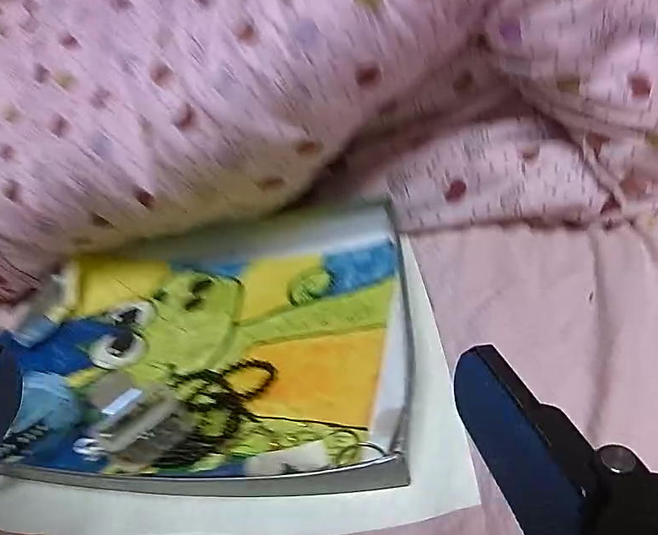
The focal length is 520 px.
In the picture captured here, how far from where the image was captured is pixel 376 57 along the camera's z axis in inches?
13.00

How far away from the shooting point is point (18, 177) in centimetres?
40.3

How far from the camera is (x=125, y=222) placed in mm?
425

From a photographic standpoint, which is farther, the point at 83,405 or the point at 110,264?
the point at 110,264

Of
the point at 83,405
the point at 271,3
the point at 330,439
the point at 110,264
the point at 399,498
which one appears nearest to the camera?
the point at 399,498

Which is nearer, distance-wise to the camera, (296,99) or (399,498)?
(399,498)

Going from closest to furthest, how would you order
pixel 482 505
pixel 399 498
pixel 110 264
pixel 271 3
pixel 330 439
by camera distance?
pixel 482 505 → pixel 399 498 → pixel 330 439 → pixel 271 3 → pixel 110 264

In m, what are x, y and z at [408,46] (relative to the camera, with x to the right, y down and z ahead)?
(0.058, -0.147, 0.328)

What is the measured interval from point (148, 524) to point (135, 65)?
1.135 feet

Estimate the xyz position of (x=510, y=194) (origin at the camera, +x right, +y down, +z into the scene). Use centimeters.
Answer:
(14.4, -5.3, 38.8)

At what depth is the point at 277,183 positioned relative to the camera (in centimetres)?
40.1

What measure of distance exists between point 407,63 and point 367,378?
0.214 meters

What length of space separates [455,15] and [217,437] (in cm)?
32.2

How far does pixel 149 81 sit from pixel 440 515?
362mm

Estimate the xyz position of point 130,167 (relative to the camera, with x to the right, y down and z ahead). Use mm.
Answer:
(-155, -77, 380)

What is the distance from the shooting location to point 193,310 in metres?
0.441

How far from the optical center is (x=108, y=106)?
0.382 metres

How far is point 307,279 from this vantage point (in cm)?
43.2

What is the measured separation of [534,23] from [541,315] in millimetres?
198

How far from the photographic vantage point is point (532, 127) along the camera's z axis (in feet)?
1.283

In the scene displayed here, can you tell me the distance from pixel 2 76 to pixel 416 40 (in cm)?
42.0

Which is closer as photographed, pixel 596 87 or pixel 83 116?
pixel 596 87

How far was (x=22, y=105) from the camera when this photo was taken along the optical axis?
42.8cm
